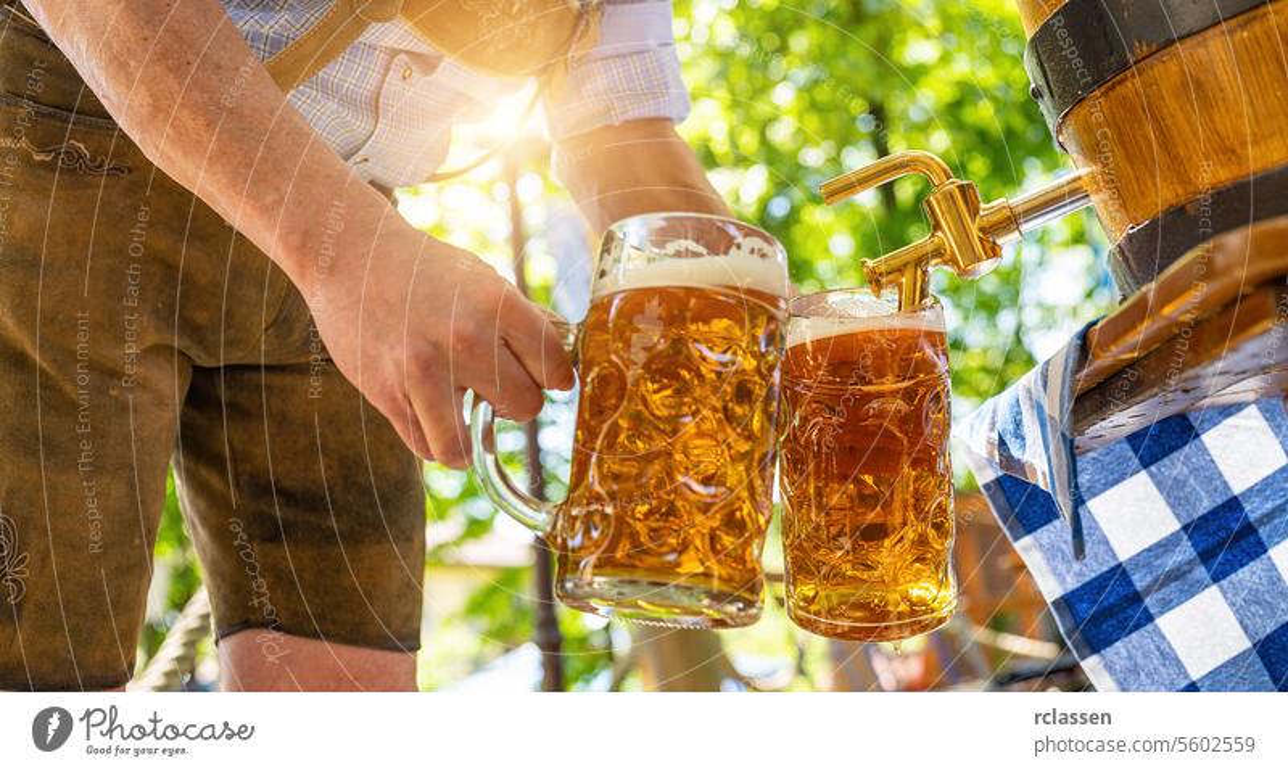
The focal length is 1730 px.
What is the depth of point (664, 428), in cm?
81.7
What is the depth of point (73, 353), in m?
1.055
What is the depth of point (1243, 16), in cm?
79.1
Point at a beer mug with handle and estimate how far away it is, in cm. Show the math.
Location: (667, 427)
Opposite edges: (638, 620), (699, 214)
Apparent size = √((699 - 638)² + (620 - 214)²) = 411 px
True size ≈ 19.6 cm
Distance = focal length × true size / apparent size = 1730 × 19.6 / 411 = 82.5 cm
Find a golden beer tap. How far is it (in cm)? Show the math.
Location: (952, 221)
Opposite edges: (826, 202), (1090, 202)
Apparent size = 1090 - 826 = 264 px
True size ≈ 13.3 cm
Distance = focal length × true size / apparent size = 1730 × 13.3 / 264 = 87.2 cm
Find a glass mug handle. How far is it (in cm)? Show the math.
Location: (493, 465)
Opposite edges: (503, 511), (553, 319)
Apparent size = √((553 - 503)² + (511 - 319)²) = 198 px
True size ≈ 9.9 cm
Distance = focal length × true size / apparent size = 1730 × 9.9 / 198 = 86.5 cm
